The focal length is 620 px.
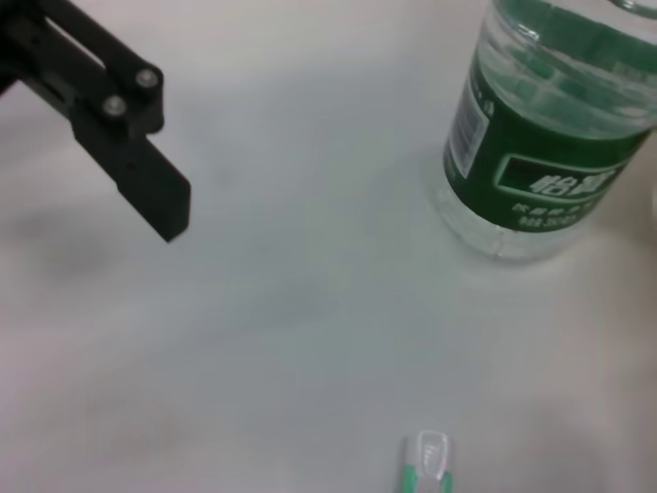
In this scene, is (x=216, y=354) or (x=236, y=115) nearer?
(x=216, y=354)

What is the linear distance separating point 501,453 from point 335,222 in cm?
10.4

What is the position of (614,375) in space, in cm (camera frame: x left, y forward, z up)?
(-9.9, 22.2, -4.5)

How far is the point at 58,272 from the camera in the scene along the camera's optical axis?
23.4cm

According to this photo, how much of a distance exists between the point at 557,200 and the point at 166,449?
14.9cm

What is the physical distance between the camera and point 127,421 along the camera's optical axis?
0.686ft

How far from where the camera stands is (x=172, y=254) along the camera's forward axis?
0.24m

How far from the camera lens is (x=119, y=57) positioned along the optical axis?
14.1cm

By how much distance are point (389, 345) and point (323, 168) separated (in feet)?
0.26

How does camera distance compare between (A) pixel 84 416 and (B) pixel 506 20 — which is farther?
(A) pixel 84 416

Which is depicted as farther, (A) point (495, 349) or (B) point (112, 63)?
(A) point (495, 349)

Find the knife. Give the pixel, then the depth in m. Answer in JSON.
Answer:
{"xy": [427, 463], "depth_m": 0.196}

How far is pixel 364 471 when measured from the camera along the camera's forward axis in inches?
8.04

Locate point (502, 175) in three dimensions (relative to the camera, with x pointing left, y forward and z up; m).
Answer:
(-0.052, 0.194, 0.023)

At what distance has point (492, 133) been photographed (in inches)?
7.29

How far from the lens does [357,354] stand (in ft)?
0.73

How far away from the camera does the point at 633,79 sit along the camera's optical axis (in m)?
0.15

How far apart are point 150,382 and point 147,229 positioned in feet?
0.20
